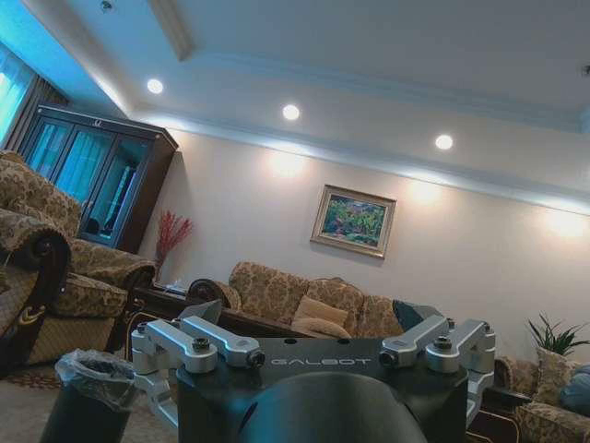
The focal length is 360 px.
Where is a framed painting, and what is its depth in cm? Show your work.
Position in the image: (352, 221)
Opposite edges: (318, 211), (390, 230)
Size in pixels = sqrt((390 - 318)^2 + (230 - 211)^2) = 74 px
Real size: about 79.1 cm
Distance from the camera = focal length * real size / size in pixels = 360 * 79.1 / 74 = 384.8 cm
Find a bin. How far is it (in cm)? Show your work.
Position in the image: (90, 398)
Opposite edges: (59, 394), (131, 408)
Size in pixels = sqrt((131 - 59)^2 + (408 - 394)^2) = 73 px
Real size: about 20.7 cm
Distance from the camera = focal length * real size / size in pixels = 360 * 20.7 / 73 = 102.1 cm
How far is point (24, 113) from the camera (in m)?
3.976
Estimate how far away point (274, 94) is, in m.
3.556
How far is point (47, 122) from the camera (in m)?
4.035
